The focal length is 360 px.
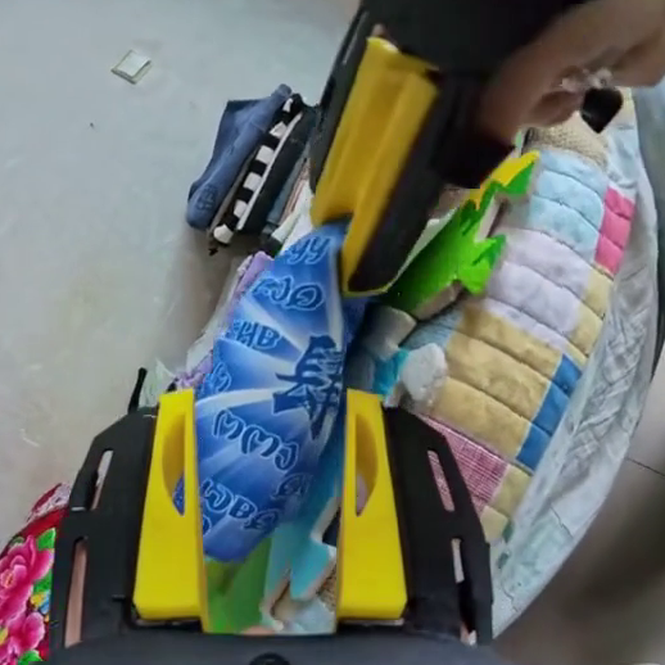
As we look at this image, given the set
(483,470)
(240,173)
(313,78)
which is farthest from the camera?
(313,78)

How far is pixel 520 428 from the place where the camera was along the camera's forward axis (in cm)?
25.3

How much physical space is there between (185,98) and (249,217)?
738 mm

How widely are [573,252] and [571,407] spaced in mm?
130

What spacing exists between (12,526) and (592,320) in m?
1.91

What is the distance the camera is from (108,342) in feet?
3.85

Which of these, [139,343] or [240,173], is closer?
[240,173]

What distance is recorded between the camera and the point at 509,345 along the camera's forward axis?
271 millimetres

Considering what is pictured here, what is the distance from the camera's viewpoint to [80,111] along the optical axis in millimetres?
1019

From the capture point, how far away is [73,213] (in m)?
1.07

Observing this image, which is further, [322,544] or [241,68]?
[241,68]

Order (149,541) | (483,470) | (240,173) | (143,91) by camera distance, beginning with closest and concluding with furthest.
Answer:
(149,541), (483,470), (240,173), (143,91)

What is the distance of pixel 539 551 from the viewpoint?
0.31 m

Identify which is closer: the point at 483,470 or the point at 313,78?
the point at 483,470

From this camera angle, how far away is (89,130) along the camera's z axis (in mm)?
1048

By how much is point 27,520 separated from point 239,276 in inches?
45.06

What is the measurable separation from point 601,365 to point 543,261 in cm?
13.0

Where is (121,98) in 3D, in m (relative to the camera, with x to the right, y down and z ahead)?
(-0.751, -0.926, 1.082)

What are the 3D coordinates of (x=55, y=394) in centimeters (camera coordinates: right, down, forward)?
(-103.9, 20.5, 109.2)

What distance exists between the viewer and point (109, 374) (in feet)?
3.88

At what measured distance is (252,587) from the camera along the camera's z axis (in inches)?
11.25

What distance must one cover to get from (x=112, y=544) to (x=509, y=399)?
0.27 metres

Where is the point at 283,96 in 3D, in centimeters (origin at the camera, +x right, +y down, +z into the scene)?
(-11.2, -63.7, 87.1)
